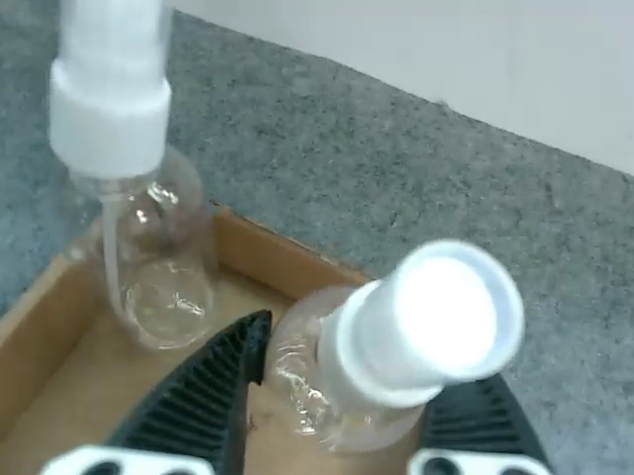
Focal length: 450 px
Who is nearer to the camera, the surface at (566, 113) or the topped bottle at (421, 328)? The topped bottle at (421, 328).
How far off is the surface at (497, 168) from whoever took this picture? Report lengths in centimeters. About 26.2 centimeters.
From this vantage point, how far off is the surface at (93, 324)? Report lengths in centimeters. About 18.3 centimeters.
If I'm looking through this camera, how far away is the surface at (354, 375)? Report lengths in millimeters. About 82 millimeters.
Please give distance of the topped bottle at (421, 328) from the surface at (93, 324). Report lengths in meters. About 0.162 meters.
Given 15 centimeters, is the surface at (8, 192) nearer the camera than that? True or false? False.
